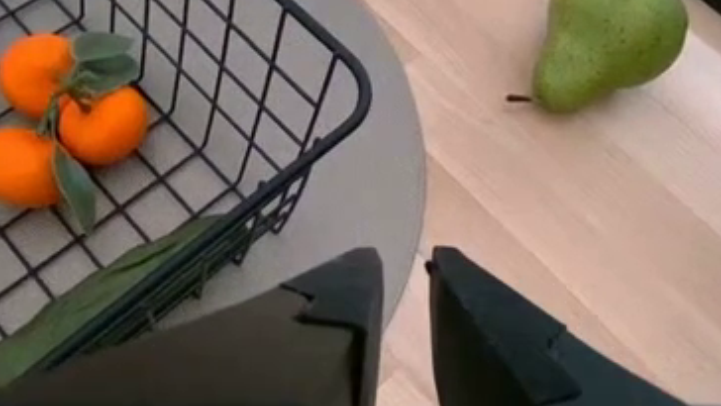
open gripper how much for the orange at (x=100, y=123)? (in inches) Digits only. 1.7
Any idea how far the green pear at (x=615, y=6) is from the orange at (x=100, y=123)? (in inches) Digits only. 11.5
What's the range from the camera to the orange at (x=100, y=123)? (in inches) Digits only. 12.7
